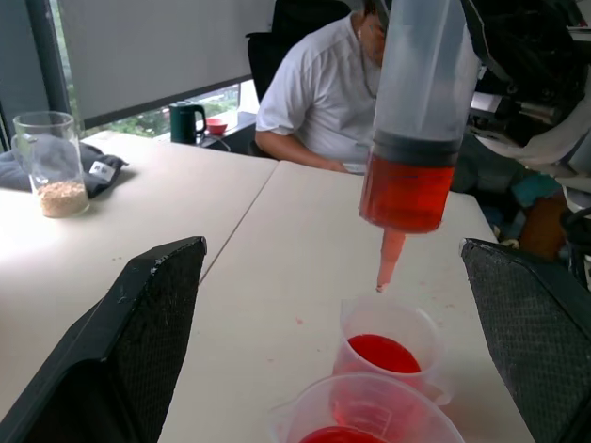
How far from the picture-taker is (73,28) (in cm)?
88.8

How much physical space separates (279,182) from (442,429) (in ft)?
1.651

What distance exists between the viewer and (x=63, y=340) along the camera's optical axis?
2.38 inches

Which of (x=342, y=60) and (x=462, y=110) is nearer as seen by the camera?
(x=462, y=110)

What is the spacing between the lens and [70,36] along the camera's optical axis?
885mm

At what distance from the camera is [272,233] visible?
51.1 centimetres

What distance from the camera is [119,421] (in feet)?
0.198

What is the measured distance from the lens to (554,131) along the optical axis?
17.5cm

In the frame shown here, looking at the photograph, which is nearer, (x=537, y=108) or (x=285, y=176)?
(x=537, y=108)

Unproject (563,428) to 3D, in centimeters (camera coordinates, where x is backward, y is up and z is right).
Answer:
(-6.2, -3.5, 4.6)

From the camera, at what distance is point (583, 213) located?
238mm

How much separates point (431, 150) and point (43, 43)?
3.421ft

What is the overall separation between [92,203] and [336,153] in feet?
2.275

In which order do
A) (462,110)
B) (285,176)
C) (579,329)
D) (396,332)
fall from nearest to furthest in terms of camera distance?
(579,329)
(462,110)
(396,332)
(285,176)

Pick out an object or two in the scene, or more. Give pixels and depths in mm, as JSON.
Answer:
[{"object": "syringe", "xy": [416, 100], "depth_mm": 143}, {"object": "shorter cup", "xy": [388, 345], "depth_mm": 291}, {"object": "white shirt", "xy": [320, 90], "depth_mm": 977}]

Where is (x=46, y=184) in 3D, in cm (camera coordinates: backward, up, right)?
(-46.5, 4.6, -31.4)

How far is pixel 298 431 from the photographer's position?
204mm

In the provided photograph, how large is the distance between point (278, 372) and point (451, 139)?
0.814ft
